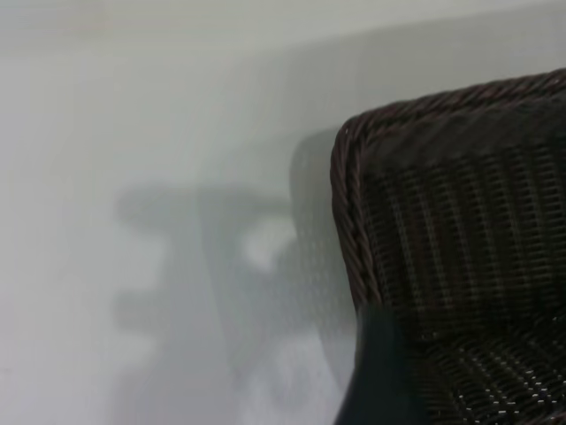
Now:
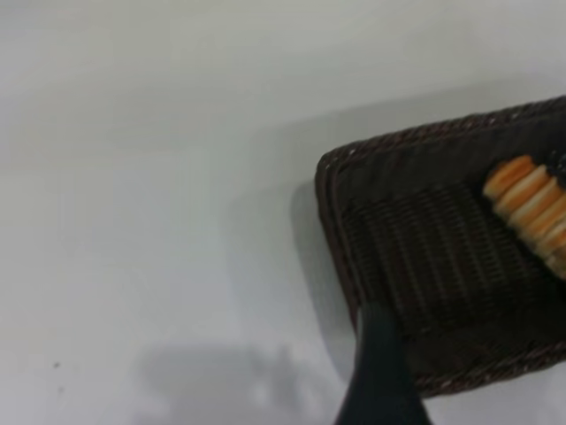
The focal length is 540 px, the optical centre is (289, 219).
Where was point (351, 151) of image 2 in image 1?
[387, 119]
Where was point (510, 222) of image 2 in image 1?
out of view
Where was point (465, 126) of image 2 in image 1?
[549, 85]
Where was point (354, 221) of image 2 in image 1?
[371, 194]
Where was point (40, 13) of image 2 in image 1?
out of view
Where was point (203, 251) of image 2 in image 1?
[173, 222]
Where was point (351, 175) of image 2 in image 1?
[379, 145]
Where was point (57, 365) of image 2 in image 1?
out of view
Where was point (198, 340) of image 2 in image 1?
[163, 338]
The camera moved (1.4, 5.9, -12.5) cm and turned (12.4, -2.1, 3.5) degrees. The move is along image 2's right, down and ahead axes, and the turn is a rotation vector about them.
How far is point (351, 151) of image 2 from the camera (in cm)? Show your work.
In image 1: (387, 119)
Lens distortion: small
With the camera's turn undone = (387, 119) rotated by (-12.4, 2.1, -3.5) degrees = (403, 230)
Parallax in y = 230 - 151 = 79 px
Pixels from centre = 230 - 219 = 11 px
Depth = (focal length * move down - pixels from centre * move ahead) / parallax = (540 * 5.9 - 11 * (-12.5)) / 79 = (3186 - (-137.5)) / 79 = 3323.5 / 79 = 42.1 cm
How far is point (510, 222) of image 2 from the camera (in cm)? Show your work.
In image 1: out of view, so can't triangulate
Estimated depth ≈ 49.3 cm
